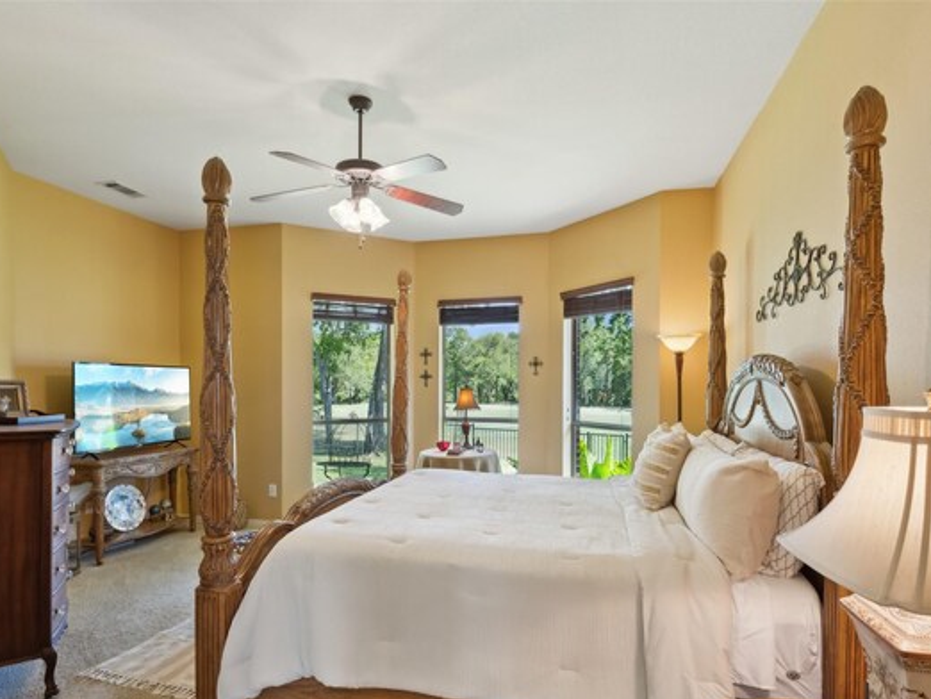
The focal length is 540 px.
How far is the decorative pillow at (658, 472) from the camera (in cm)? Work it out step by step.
Edge pixels: (676, 422), (646, 509)
Actual size ~ 42.1 cm
Apparent size = sqrt((676 - 646)**2 + (509 - 422)**2) = 92 px
Depth = focal length * actual size / apparent size = 540 * 42.1 / 92 = 247.1 cm
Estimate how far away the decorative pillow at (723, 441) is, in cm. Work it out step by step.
Edge pixels: (700, 433), (741, 451)
Actual size ~ 21.0 cm
Apparent size = sqrt((741 - 700)**2 + (451 - 433)**2) = 45 px
Depth = focal length * actual size / apparent size = 540 * 21.0 / 45 = 252.0 cm
